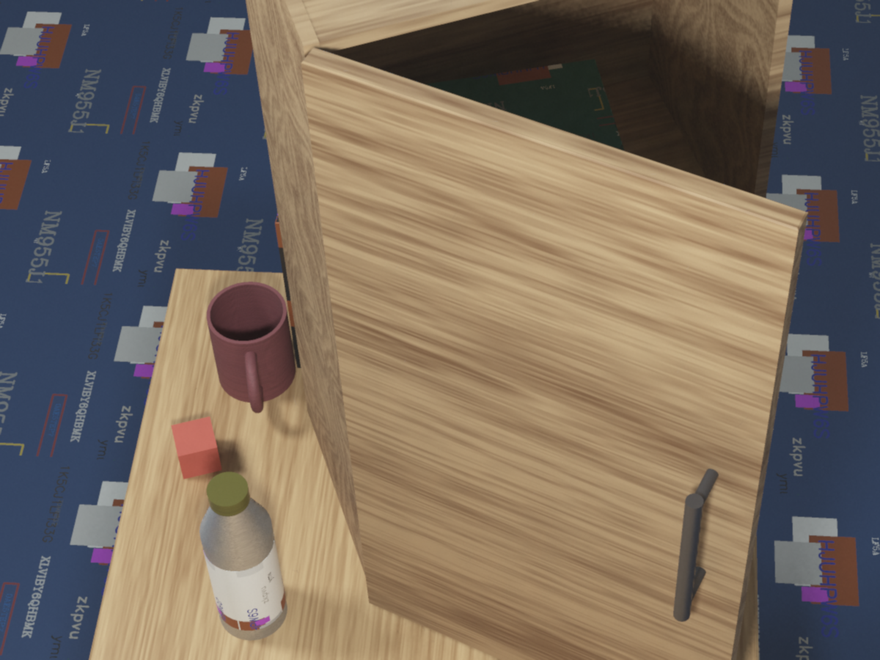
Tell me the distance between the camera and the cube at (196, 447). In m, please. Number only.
1.6

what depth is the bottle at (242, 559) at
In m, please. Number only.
1.4

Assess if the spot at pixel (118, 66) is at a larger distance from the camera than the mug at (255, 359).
Yes.

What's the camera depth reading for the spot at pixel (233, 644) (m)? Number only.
1.5

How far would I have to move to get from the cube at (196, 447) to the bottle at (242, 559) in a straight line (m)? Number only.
0.2

